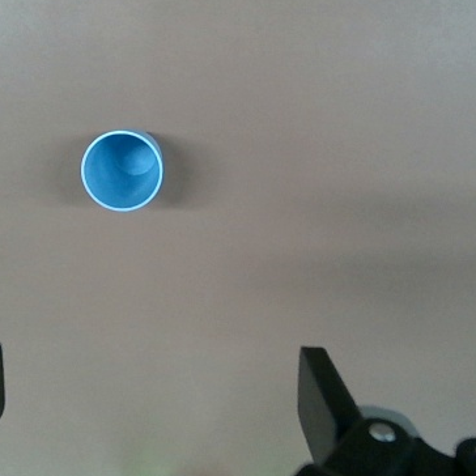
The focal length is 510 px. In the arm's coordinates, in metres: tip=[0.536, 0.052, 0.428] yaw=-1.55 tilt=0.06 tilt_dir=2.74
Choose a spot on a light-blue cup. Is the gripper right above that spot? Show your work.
Light-blue cup: at (123, 161)
Spot straight below the gripper: (185, 160)
Offset right in the picture ≈ -0.071 m
Offset up in the picture ≈ 0.000 m
Picture right, in the arm's axes = (cos(yaw), sin(yaw)) = (cos(-1.55), sin(-1.55)) = (0.021, -1.000)
Picture up, in the arm's axes = (-sin(yaw), cos(yaw)) = (1.000, 0.021)
Move = offset right · picture right + offset up · picture up = -0.071 · (0.021, -1.000) + 0.000 · (1.000, 0.021) = (-0.001, 0.071) m
New position = tip + move = (0.536, 0.052) + (-0.001, 0.071) = (0.535, 0.123) m
Length of the move = √((-0.001)² + 0.071²) = 0.071 m
Lined up (within 0.02 m)? 0.071 ≥ 0.02, so no
